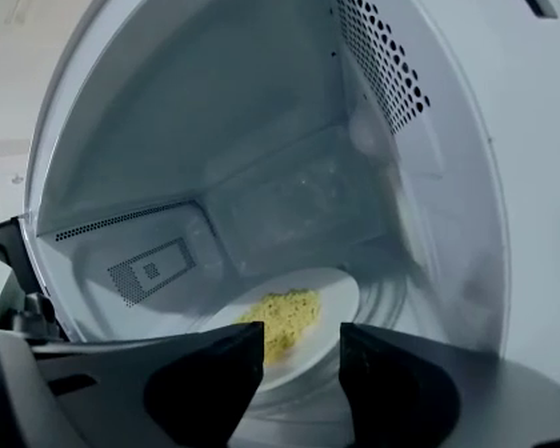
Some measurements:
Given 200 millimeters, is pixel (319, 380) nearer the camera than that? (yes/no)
Yes
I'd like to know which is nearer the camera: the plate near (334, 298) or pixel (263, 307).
plate near (334, 298)
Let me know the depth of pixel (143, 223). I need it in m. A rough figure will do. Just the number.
0.25
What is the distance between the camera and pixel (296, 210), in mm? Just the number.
321
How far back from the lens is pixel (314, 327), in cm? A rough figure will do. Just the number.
13
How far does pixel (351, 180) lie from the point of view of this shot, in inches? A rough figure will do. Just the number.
11
